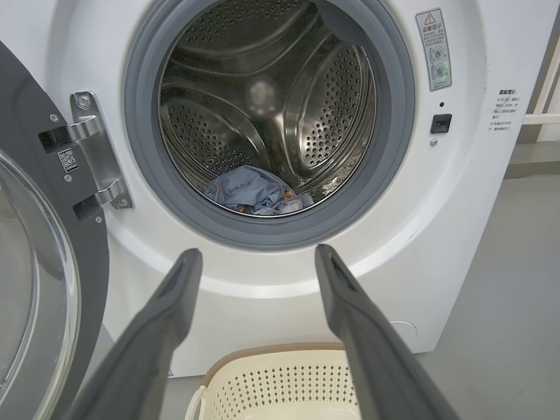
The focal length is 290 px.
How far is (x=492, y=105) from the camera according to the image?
30.5 cm

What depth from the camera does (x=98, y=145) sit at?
0.958 ft

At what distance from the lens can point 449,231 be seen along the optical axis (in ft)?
1.276

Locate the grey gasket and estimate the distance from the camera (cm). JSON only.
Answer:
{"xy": [138, 146], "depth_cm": 30.6}

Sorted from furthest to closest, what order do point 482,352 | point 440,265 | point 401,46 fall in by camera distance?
point 482,352, point 440,265, point 401,46

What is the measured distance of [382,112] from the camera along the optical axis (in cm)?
33.5

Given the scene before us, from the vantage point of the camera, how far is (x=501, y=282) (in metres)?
0.704

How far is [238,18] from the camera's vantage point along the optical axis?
1.635 feet

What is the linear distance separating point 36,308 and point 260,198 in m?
0.357

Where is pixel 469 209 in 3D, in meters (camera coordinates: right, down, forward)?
(0.245, 0.000, 0.374)

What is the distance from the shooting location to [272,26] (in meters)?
0.508

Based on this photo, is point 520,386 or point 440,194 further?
point 520,386

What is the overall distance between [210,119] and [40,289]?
49.0 cm

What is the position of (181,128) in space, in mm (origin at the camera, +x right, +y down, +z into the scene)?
(-224, -187, 638)

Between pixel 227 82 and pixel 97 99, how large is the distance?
35.9 cm

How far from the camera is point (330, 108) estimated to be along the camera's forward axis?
64.6 cm

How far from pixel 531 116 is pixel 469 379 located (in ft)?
3.839

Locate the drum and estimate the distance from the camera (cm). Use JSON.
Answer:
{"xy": [267, 99], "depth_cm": 62.2}

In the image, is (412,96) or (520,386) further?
(520,386)
